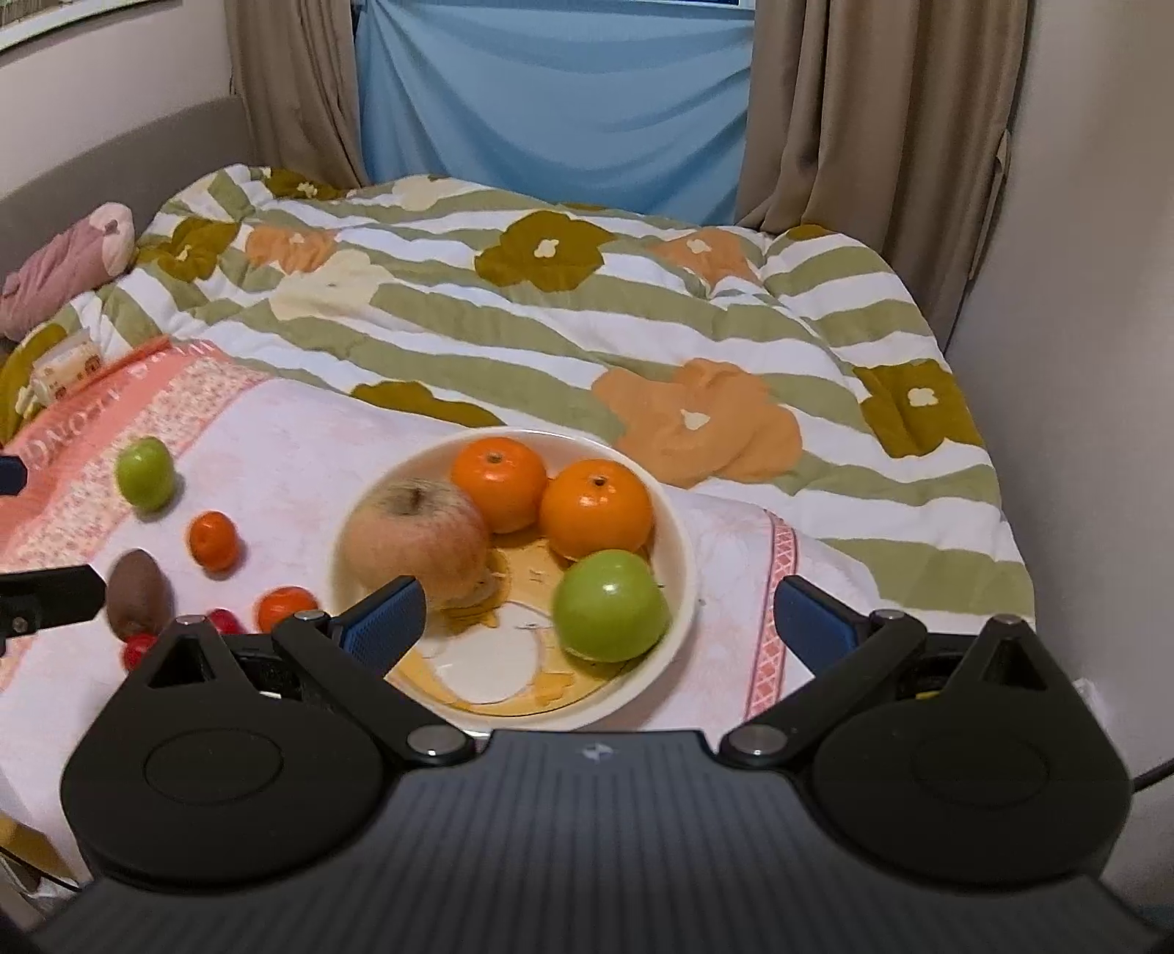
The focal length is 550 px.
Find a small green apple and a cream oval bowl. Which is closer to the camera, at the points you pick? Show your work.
Small green apple: at (609, 610), depth ≈ 24.1 cm
Cream oval bowl: at (670, 551), depth ≈ 29.8 cm
Comparison: 24.1 < 29.8
Answer: small green apple
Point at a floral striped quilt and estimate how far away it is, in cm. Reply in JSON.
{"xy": [780, 376], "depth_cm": 73.7}
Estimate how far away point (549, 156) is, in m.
1.36
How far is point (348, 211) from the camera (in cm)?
118.7
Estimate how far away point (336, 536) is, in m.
0.28
